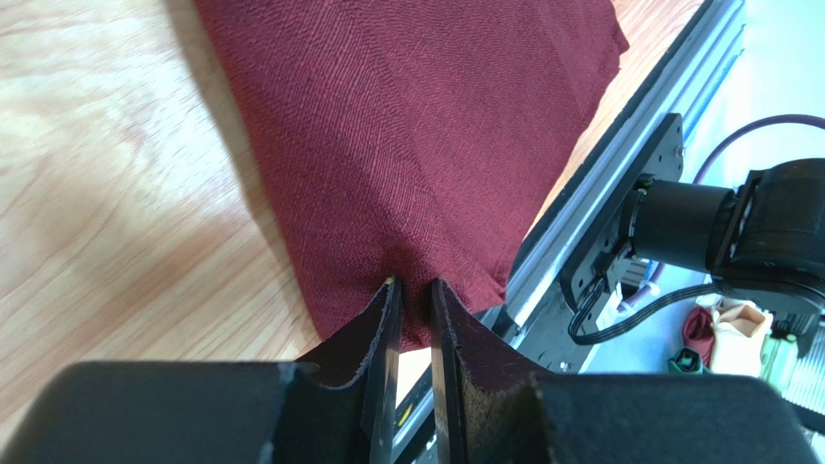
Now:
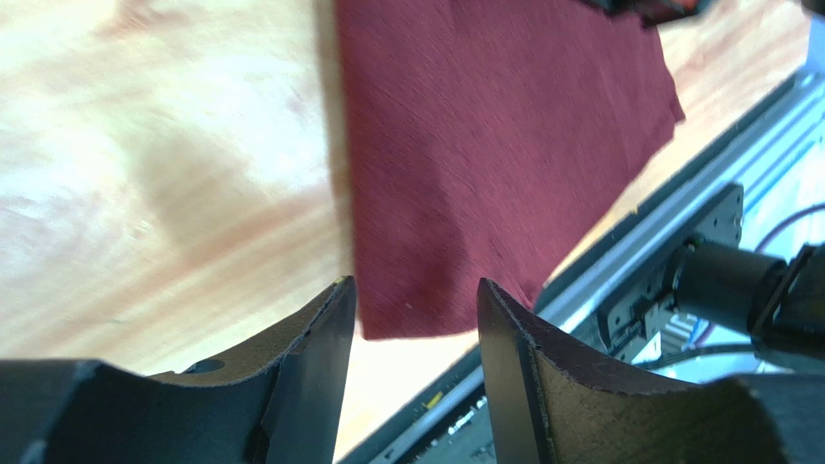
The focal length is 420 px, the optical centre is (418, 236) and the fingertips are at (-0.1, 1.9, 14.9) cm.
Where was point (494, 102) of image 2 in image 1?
[426, 76]
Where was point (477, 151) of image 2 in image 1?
[418, 138]
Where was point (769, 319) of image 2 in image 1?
[727, 257]
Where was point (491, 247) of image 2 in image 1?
[450, 239]
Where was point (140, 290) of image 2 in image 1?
out of view
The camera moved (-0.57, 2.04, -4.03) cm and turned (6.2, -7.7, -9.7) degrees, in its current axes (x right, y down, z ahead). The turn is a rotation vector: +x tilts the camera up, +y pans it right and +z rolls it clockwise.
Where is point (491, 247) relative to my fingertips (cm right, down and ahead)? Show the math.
Match in image 1: (450, 239)
Lens distortion: small
Without the rotation = (450, 239) rotated by (-6.2, 7.7, 9.7) degrees = (503, 295)
Disparity in y = 295 - 247 = 48 px
Pixels from centre = 295 - 236 = 59 px
Depth = (focal length × move down - pixels from centre × move ahead) / disparity = (420 × 2.04 - 59 × (-4.03)) / 48 = (856.8 - (-237.77)) / 48 = 1094.57 / 48 = 22.8 cm
Right of the camera = (x - centre x) × depth / focal length = (491 - 418) × 22.8 / 420 = 4.0 cm
Down from the camera = (y - centre y) × depth / focal length = (247 - 236) × 22.8 / 420 = 0.6 cm
From the fingertips = (right, down, depth) - fingertips = (4.0, 0.6, 22.8) - (-0.1, 1.9, 14.9) = (4.1, -1.3, 7.9) cm
Would the fingertips close on that exact spot? no
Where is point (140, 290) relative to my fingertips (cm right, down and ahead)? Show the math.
Match in image 1: out of view, so can't triangulate
Estimated depth ≈ 14.3 cm
Right of the camera = (x - centre x) × depth / focal length = (140 - 418) × 14.3 / 420 = -9.5 cm
Down from the camera = (y - centre y) × depth / focal length = (290 - 236) × 14.3 / 420 = 1.8 cm
From the fingertips = (right, down, depth) - fingertips = (-9.5, 1.8, 14.3) - (-0.1, 1.9, 14.9) = (-9.4, -0.1, -0.6) cm
Would the fingertips close on that exact spot? no
